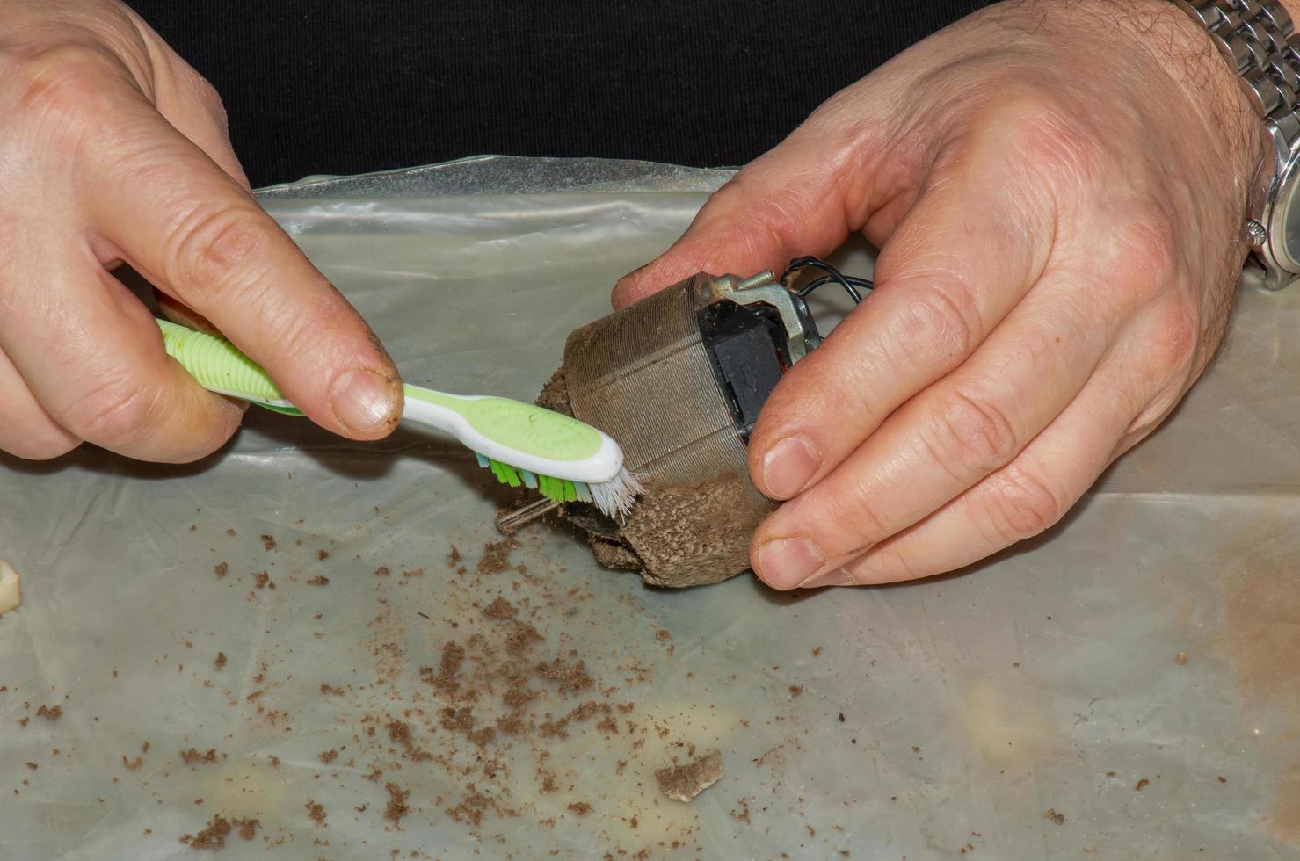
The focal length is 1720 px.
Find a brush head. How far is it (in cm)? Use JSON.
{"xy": [573, 491], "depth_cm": 32.8}
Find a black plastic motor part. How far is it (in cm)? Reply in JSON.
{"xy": [749, 353], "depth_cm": 32.4}
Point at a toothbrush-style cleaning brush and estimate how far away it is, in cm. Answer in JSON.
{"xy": [461, 417], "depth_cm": 32.4}
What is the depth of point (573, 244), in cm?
42.7
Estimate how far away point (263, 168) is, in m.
0.451
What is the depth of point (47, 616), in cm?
36.4
